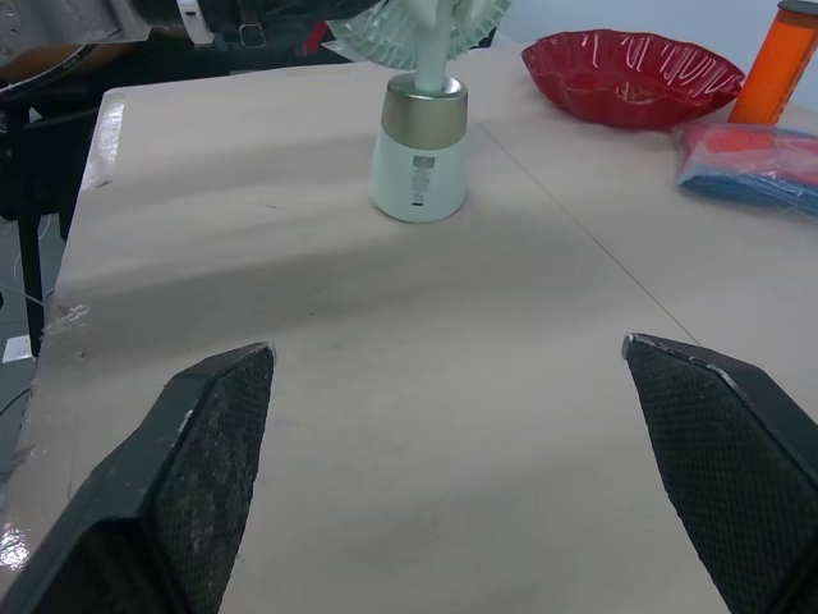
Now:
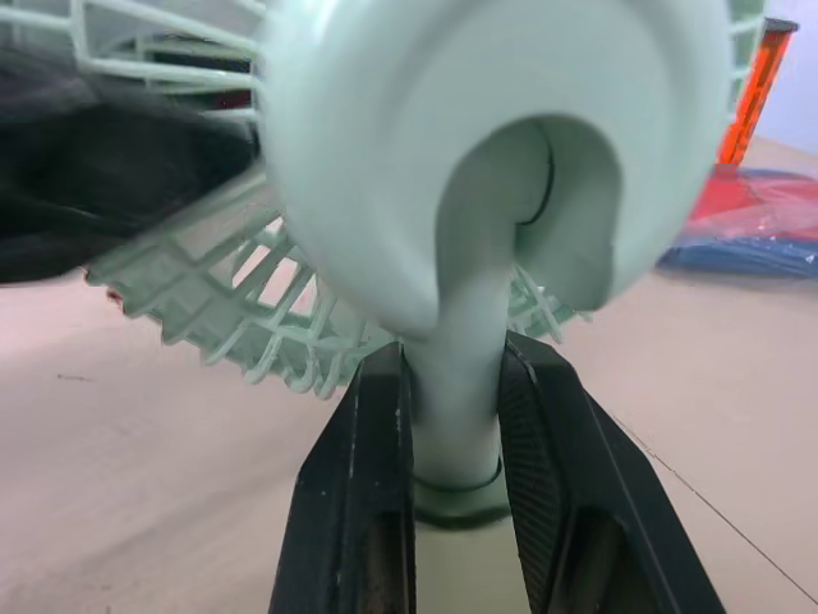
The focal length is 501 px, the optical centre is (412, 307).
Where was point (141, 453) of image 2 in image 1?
[315, 250]
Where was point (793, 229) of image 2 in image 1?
[793, 171]
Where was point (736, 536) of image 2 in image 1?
[685, 335]
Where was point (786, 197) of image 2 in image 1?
[799, 150]
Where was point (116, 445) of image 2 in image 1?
[298, 244]
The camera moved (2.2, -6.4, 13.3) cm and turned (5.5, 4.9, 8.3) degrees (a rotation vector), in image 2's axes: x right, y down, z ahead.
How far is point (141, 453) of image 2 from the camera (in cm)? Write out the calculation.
Match in image 1: (315, 250)
Lens distortion: small
Corrected for the turn = (315, 250) rotated by (-5.5, -4.9, -8.3) degrees = (267, 315)
Parallax in y = 315 - 453 = -138 px
Pixels from centre = 315 - 307 = 8 px
Depth = (focal length * move down - pixels from centre * move ahead) / parallax = (501 * (-6.4) - 8 * 13.3) / (-138) = (-3206.4 - 106.4) / (-138) = -3312.8 / (-138) = 24.0 cm
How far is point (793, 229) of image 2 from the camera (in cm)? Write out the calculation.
Match in image 1: (793, 171)
Lens distortion: small
Corrected for the turn = (793, 171) rotated by (-5.5, -4.9, -8.3) degrees = (703, 181)
Parallax in x = 703 - 793 = -90 px
Pixels from centre = 703 - 412 = 291 px
Depth = (focal length * move right - pixels from centre * move ahead) / parallax = (501 * 2.2 - 291 * 13.3) / (-90) = (1102.2 - 3870.3) / (-90) = -2768.1 / (-90) = 30.8 cm
